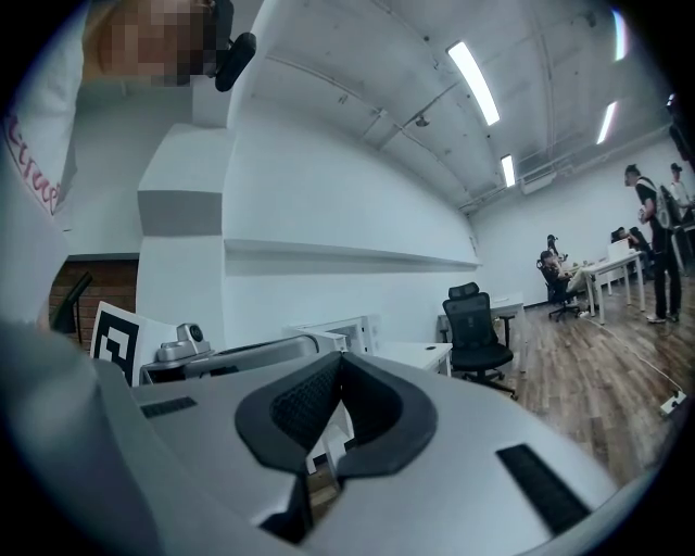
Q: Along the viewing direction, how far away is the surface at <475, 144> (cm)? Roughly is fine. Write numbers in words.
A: Two hundred two centimetres.
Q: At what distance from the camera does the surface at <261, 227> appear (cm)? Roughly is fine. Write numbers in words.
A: Eighty-three centimetres.
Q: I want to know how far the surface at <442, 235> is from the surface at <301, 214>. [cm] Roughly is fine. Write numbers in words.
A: Two hundred twenty-six centimetres.
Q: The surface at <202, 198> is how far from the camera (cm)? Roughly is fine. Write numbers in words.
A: Fifty-four centimetres.
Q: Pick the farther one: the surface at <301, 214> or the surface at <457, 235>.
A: The surface at <457, 235>.
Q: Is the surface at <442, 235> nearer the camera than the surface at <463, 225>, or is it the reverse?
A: The surface at <442, 235>.
